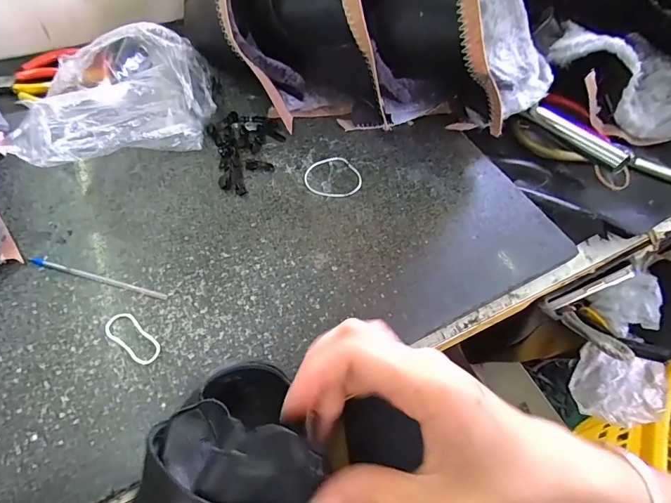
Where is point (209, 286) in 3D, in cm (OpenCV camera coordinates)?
(-10.6, 2.9, 32.1)

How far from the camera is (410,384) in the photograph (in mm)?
164

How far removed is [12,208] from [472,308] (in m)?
0.419

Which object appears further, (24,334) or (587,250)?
(587,250)

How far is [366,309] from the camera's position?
0.325 metres

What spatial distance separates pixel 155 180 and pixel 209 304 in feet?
0.489

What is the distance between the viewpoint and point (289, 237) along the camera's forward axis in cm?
35.5

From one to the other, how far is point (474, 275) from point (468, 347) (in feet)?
0.681

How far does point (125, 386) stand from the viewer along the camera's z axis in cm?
27.3

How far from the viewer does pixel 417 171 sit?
0.416 m

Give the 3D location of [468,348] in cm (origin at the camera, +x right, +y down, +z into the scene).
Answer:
(16.9, 12.5, 52.9)

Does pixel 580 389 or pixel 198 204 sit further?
pixel 580 389

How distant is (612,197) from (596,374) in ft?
0.601

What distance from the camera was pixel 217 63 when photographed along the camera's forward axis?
1.544 ft

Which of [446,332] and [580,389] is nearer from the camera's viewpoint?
[446,332]

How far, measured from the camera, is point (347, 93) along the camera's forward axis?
44.1 cm

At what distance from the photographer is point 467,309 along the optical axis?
34.2 cm

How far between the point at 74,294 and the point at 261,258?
15.3 centimetres

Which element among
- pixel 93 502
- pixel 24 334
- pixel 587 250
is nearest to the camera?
pixel 93 502

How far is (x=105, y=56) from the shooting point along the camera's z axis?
16.19 inches

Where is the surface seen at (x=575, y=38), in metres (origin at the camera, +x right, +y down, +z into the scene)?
(0.286, -0.257, 0.503)

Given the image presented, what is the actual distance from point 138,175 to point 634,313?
0.541m

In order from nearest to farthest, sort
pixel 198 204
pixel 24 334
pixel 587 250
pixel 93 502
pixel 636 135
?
pixel 93 502
pixel 24 334
pixel 198 204
pixel 587 250
pixel 636 135
